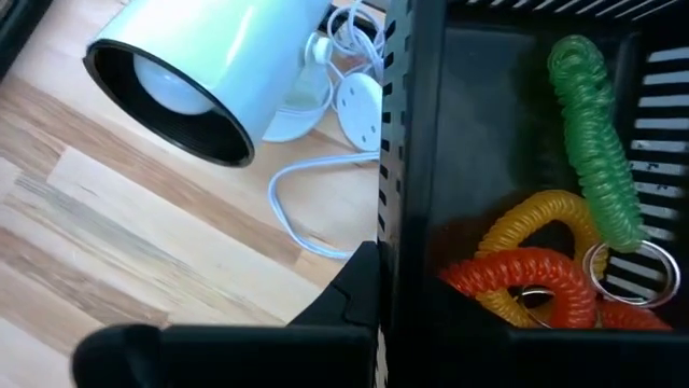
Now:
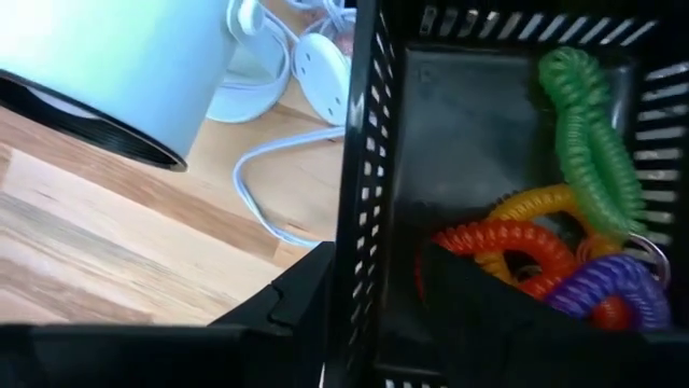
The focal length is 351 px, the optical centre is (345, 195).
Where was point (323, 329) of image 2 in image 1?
on the gripper
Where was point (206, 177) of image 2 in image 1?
[242, 187]
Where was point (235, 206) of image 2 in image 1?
[265, 215]
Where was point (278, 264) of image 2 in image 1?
[298, 271]
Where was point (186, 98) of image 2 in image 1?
[267, 102]
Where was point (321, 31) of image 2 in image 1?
[364, 72]
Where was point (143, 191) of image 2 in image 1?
[181, 194]
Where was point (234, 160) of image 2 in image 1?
[271, 173]
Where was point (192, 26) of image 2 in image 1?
[282, 48]
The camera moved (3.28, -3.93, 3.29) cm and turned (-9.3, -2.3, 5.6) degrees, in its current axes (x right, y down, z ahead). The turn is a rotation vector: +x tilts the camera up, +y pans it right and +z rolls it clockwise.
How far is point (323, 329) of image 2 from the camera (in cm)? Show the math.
Same point in image 1: it moves with the camera, so can't triangulate
Depth ≈ 8.4 cm
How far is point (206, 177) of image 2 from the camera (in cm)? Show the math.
Same point in image 1: (242, 187)
Lens distortion: small
Without the rotation = (242, 187) rotated by (9.3, 2.3, -5.6) degrees = (253, 139)
Disparity in x = 253 - 206 = 47 px
Pixels from centre = 253 - 345 = -92 px
Depth = (focal length · move right - pixels from centre · move ahead) / disparity = (351 · 3.28 - (-92) · 3.29) / 47 = (1151.28 - (-302.68)) / 47 = 1453.96 / 47 = 30.9 cm
